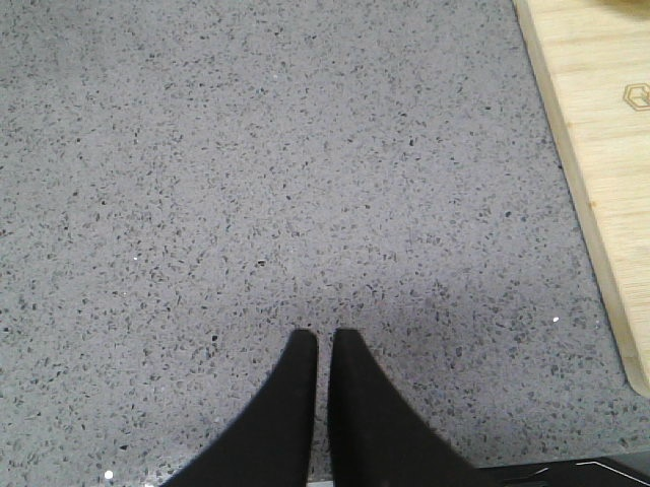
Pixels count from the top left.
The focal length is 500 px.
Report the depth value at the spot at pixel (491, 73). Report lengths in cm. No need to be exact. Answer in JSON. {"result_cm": 28}
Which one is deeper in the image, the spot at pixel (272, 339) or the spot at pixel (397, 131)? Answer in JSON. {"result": "spot at pixel (397, 131)"}
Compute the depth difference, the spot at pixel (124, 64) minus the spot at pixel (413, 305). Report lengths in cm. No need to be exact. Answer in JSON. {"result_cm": 6}
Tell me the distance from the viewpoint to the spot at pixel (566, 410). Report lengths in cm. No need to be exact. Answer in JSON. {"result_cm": 22}
